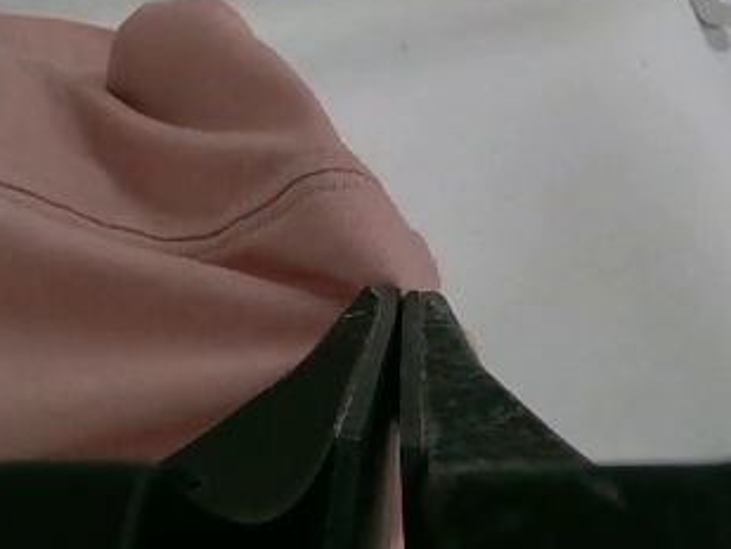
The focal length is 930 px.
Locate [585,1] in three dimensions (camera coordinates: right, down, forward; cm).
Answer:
(13.8, -17.1, 55.9)

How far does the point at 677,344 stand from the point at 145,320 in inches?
14.02

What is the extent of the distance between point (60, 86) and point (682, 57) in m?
0.442

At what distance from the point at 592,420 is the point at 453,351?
1.220ft

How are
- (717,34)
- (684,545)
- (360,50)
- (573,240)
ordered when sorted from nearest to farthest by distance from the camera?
(684,545) < (360,50) < (573,240) < (717,34)

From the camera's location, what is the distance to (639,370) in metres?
0.492

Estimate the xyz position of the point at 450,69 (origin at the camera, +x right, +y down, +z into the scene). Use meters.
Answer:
(0.045, -0.107, 0.478)

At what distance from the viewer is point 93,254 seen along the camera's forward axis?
25.5cm

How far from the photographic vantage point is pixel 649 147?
0.553 meters

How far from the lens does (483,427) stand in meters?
0.089

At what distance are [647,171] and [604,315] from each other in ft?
0.359

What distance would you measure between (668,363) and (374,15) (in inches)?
9.73

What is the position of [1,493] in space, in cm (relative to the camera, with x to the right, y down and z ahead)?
(-1.3, 0.8, 3.6)

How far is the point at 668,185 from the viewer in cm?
55.2

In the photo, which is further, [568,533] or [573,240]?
[573,240]

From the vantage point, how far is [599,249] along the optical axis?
1.646ft

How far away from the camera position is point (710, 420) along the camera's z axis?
1.683 ft

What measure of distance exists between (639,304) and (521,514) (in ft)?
1.632

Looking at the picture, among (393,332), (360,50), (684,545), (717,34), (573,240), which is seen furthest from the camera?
(717,34)

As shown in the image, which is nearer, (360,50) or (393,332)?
(393,332)

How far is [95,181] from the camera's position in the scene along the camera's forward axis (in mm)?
279

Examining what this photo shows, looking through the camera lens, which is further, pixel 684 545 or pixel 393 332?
pixel 393 332

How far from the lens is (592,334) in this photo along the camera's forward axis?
48.0 centimetres
